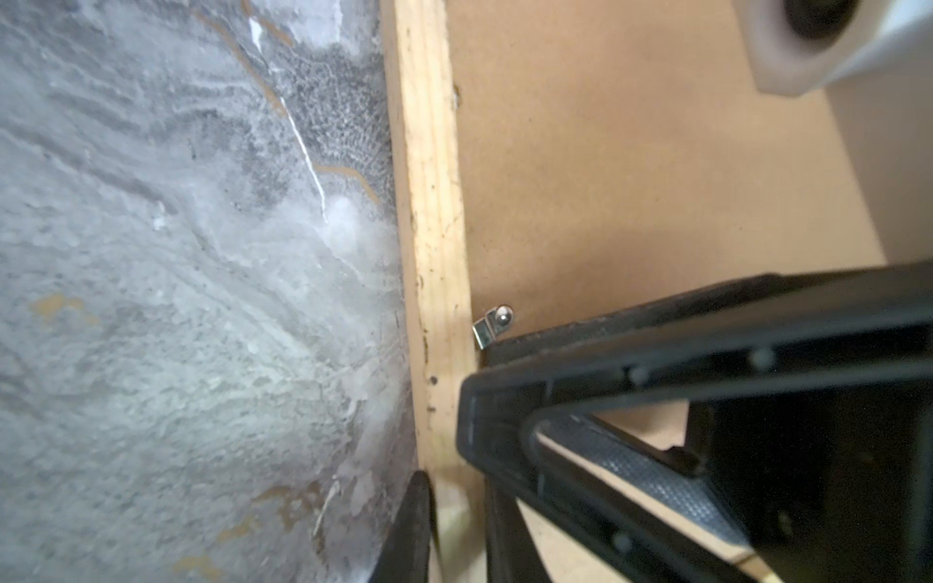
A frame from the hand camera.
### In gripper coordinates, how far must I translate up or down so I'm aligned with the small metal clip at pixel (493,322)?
3.4 cm up

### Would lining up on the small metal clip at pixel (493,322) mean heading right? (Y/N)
Y

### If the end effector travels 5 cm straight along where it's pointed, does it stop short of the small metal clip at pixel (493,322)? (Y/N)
N

